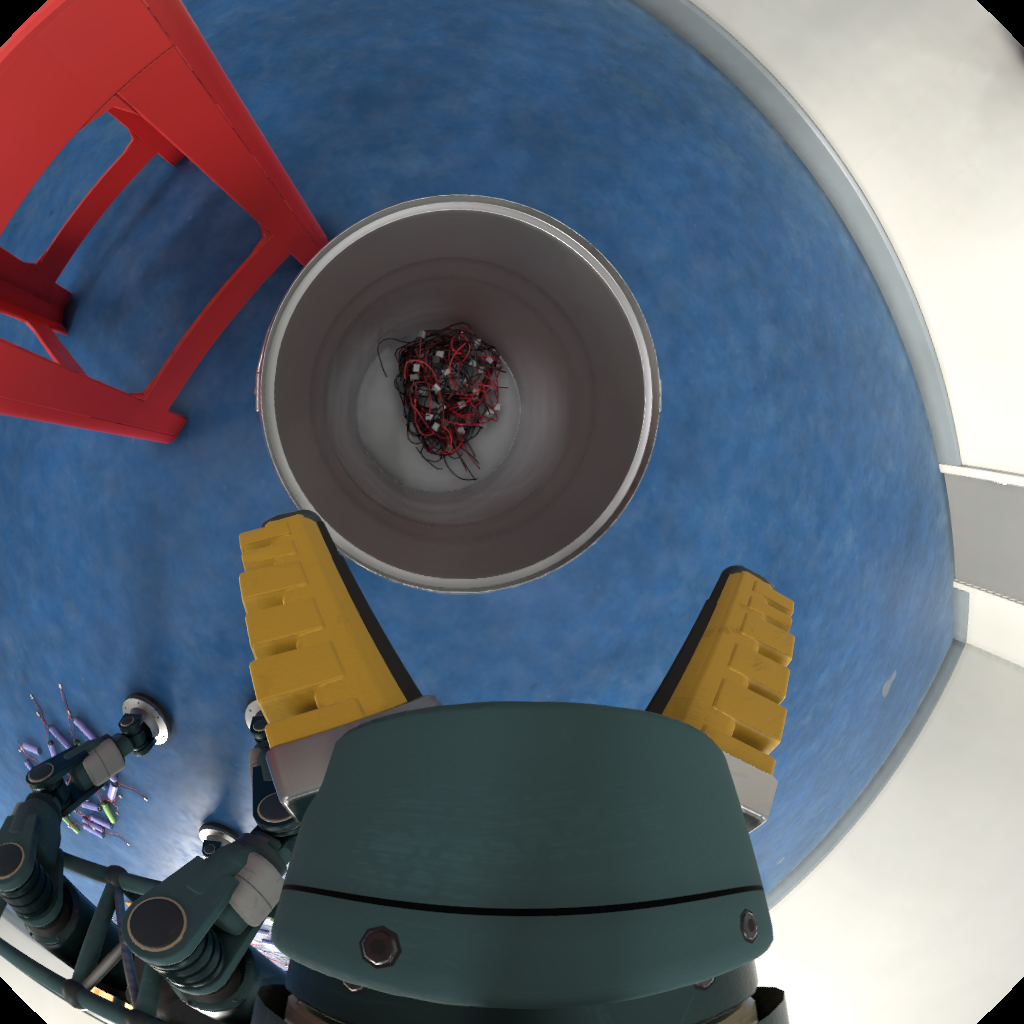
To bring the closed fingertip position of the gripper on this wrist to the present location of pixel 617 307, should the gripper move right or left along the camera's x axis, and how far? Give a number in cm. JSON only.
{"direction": "right", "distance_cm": 7.7}

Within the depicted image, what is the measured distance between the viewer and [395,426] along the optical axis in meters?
0.484

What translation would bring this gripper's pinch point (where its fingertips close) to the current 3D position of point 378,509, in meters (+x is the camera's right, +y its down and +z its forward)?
(-0.120, -0.023, 0.234)

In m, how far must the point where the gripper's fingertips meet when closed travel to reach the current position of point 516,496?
0.303

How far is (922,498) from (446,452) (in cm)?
150.4

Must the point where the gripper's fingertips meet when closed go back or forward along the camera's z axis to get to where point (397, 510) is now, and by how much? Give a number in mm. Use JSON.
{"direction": "forward", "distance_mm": 268}

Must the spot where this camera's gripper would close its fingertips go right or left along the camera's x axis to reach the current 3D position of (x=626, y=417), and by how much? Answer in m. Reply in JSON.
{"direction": "right", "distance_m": 0.088}

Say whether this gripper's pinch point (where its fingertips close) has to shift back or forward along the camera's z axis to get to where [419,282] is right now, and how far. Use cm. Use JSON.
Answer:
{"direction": "forward", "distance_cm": 22.1}

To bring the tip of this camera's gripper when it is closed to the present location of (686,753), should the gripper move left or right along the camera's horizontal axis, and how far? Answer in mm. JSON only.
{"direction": "right", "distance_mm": 17}

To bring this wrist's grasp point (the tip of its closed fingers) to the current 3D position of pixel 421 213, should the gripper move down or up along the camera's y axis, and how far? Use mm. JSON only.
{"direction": "up", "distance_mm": 227}

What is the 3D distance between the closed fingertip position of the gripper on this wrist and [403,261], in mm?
294

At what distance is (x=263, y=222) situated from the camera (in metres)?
0.283

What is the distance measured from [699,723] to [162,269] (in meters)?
0.694

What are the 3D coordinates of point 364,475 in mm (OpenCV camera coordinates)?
(-150, -37, 404)

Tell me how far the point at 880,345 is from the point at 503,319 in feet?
3.450

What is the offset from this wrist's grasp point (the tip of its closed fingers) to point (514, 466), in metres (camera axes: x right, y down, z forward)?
(0.000, -0.074, 0.367)

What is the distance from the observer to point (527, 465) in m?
0.456

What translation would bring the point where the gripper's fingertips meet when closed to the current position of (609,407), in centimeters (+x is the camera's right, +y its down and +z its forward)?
(7.9, -10.9, 22.2)

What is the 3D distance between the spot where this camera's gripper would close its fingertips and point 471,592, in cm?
16.4

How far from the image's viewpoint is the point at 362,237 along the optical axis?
0.226 meters
